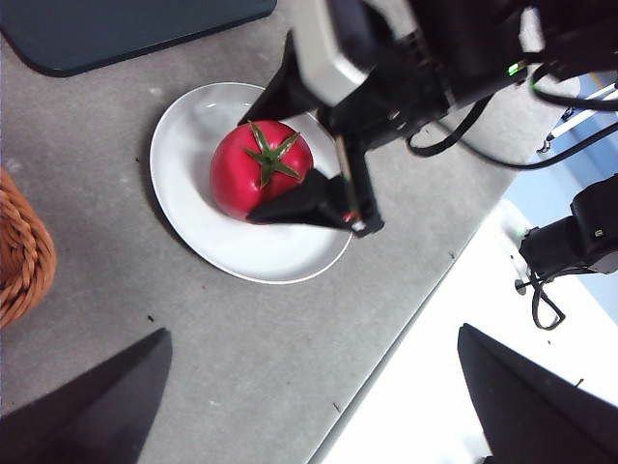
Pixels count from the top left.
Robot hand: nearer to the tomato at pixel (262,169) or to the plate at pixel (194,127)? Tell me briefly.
The tomato is nearest.
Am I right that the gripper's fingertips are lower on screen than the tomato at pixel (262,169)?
Yes.
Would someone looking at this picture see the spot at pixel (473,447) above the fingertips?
No.
